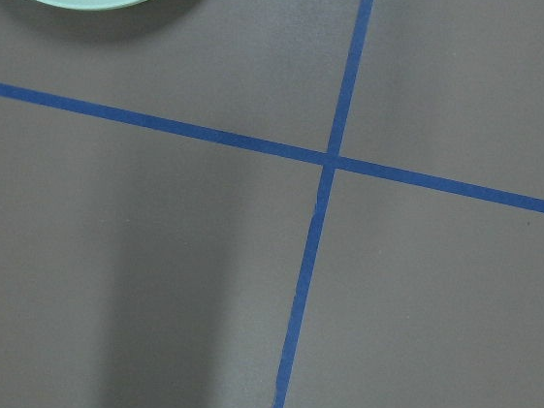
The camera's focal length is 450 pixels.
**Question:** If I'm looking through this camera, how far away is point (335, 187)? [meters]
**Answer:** 0.36m

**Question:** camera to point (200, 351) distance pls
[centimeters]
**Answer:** 36cm

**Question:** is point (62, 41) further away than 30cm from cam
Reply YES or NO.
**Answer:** YES

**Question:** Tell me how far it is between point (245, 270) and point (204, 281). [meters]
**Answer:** 0.03m

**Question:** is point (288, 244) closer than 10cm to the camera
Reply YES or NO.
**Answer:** NO

